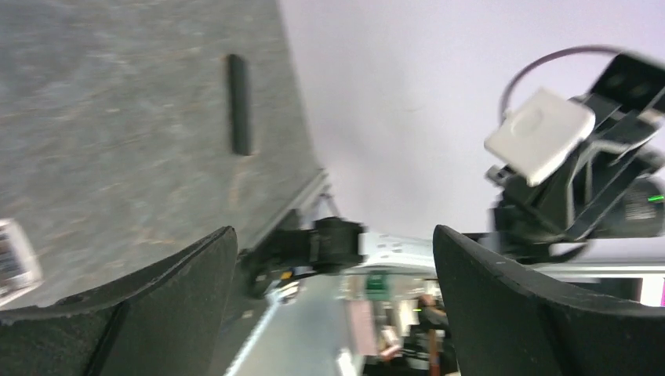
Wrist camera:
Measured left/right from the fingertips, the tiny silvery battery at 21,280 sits twenty-two centimetres left.
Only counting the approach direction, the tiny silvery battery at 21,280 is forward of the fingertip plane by two centimetres.
